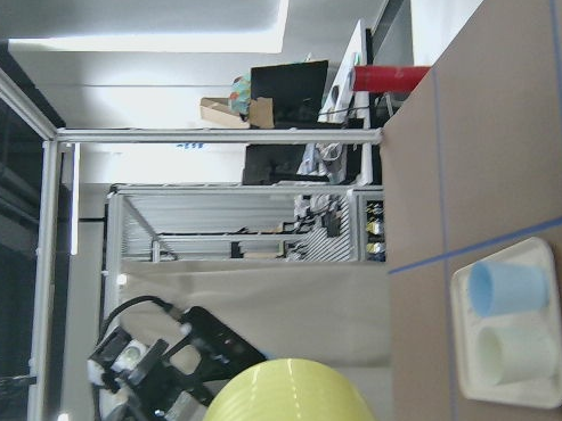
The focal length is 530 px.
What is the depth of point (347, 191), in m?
2.117
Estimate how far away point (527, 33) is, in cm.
74.5
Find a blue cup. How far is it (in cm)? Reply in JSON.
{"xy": [502, 288], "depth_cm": 68.0}
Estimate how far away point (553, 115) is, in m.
0.685
